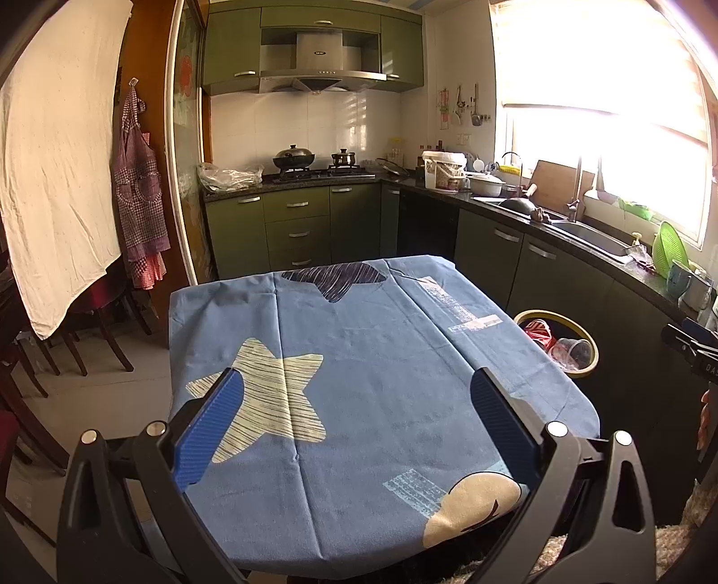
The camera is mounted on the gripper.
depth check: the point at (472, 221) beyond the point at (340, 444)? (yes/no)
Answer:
Yes.
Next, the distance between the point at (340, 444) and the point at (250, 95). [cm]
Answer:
Close to 242.9 centimetres.
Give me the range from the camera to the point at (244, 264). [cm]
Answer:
That's 186.4 centimetres.
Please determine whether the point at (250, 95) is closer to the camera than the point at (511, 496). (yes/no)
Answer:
No.
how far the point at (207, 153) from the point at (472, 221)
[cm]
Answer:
It comes to 196.0 centimetres.
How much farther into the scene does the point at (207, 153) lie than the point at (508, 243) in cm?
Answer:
I'd say 78.9 centimetres.
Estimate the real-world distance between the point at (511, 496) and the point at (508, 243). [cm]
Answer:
Roughly 96.7 centimetres in a straight line.
